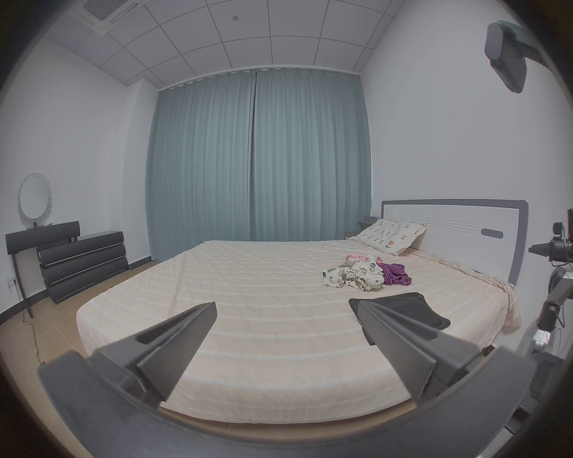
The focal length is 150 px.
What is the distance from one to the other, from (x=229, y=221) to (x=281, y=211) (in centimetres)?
67.6

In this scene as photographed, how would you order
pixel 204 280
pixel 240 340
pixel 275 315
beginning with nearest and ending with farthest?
pixel 240 340, pixel 275 315, pixel 204 280

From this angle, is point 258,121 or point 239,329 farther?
point 258,121

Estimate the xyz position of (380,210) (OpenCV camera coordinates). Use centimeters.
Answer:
(116.4, -23.1, 172.2)

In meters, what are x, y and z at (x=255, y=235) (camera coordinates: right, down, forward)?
(-0.400, 0.081, 1.966)

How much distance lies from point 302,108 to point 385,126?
3.607ft

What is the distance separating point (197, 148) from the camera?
180.0 cm

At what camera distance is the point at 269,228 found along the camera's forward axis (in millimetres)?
1957

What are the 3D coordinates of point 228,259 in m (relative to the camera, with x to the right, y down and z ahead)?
(-0.408, 0.217, 1.044)

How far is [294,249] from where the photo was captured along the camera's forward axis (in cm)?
133.3

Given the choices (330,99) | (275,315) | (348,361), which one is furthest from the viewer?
(330,99)

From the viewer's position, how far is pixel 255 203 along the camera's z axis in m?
1.916

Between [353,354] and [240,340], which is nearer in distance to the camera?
[353,354]

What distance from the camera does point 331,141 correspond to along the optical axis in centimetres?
183.1

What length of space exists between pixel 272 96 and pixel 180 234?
2346 millimetres

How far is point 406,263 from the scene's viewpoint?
34.73 inches

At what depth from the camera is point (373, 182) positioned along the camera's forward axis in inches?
72.36

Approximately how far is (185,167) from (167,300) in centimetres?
198.3

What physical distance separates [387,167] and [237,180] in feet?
6.008

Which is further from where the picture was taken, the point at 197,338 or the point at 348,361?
the point at 348,361

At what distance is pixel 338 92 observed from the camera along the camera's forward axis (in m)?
1.730

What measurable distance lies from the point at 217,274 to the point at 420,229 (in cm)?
150.3

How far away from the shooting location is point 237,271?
0.847 metres
